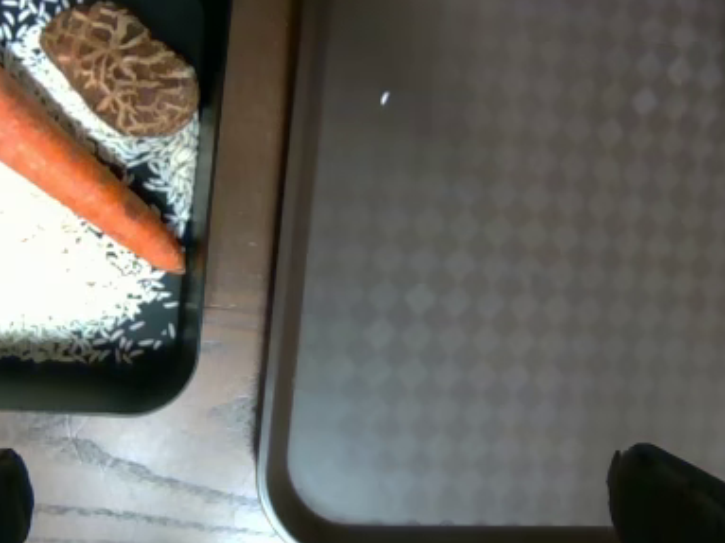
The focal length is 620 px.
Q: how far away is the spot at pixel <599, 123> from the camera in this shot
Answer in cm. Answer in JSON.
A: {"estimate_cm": 30.7}
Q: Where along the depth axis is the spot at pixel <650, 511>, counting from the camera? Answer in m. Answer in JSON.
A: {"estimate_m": 0.089}
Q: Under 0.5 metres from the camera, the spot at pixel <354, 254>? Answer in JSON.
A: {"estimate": true}
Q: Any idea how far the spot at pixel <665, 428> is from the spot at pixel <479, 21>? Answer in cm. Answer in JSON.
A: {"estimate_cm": 22.7}
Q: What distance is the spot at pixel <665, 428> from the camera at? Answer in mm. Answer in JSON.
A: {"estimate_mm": 331}
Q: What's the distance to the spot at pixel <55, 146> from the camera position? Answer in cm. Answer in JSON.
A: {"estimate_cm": 22.8}
